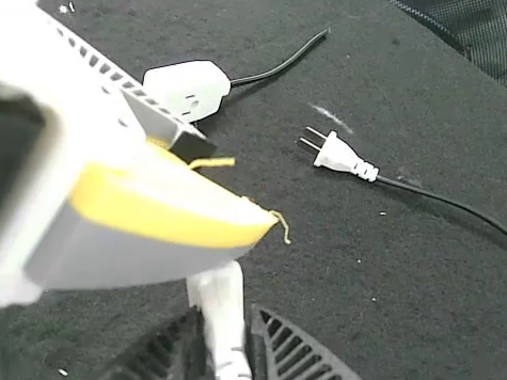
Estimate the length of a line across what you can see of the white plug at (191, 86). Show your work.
True span ≈ 4.2 cm
Edges: (166, 66), (218, 109)
Span in pixels = √((218 − 166)² + (109 − 66)²) = 67 px
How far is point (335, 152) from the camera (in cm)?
30.3
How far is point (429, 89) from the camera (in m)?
0.383
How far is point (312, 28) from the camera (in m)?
0.392
